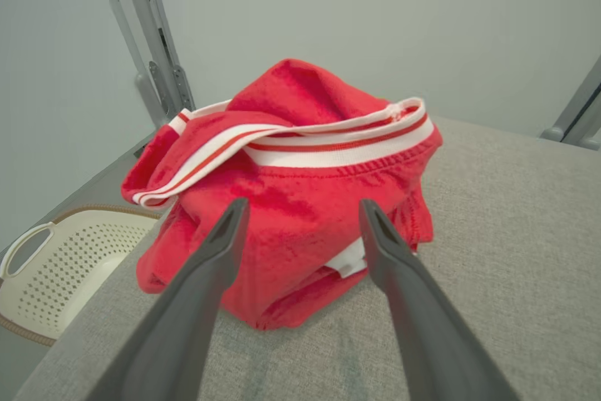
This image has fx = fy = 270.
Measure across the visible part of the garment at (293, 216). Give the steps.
Real size ≈ 13.7 cm
Edges: (230, 101), (338, 297)
Size in the image = sqrt((338 - 230)^2 + (297 - 101)^2) = 224 px
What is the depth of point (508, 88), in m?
0.55
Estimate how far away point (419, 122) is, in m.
0.13
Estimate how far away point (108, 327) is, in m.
0.19
